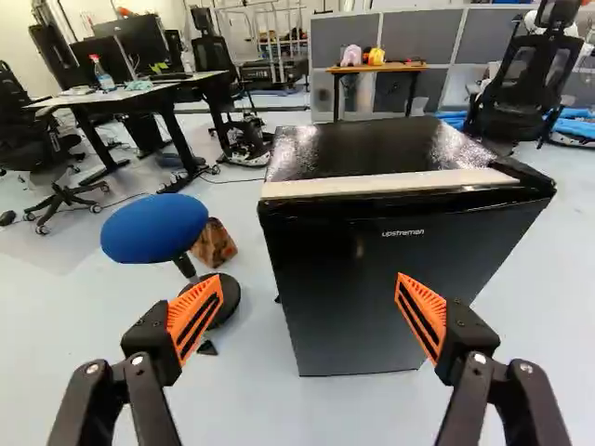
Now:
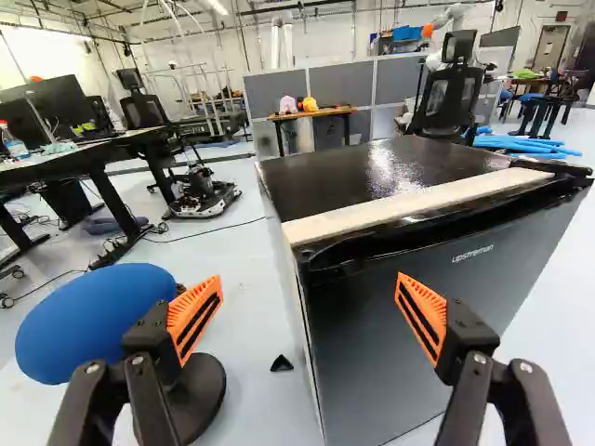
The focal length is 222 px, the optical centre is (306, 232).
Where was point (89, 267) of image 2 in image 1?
[157, 192]
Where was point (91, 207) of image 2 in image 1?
[162, 141]
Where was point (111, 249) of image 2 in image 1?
[174, 181]
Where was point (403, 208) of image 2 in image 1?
[354, 187]
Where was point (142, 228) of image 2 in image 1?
[200, 167]
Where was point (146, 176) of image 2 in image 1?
[208, 118]
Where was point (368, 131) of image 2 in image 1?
[439, 95]
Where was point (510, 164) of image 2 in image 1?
[488, 164]
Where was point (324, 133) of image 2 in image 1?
[386, 92]
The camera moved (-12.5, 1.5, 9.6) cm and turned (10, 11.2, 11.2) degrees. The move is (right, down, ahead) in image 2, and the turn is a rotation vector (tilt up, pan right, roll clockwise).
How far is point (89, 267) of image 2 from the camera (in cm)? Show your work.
Match in image 1: (157, 192)
Lens distortion: small
Without the rotation = (157, 192) rotated by (-10, -11.2, -11.2) degrees = (83, 267)
Shift in x = 83 - 89 = -6 px, too small to triangulate
Depth by eye ~ 154.3 cm
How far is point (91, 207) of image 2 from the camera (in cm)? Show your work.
Match in image 1: (162, 141)
Lens distortion: small
Without the rotation = (162, 141) rotated by (-10, -11.2, -11.2) degrees = (86, 209)
Shift in x = 86 - 91 = -5 px, too small to triangulate
Depth by eye ~ 251.3 cm
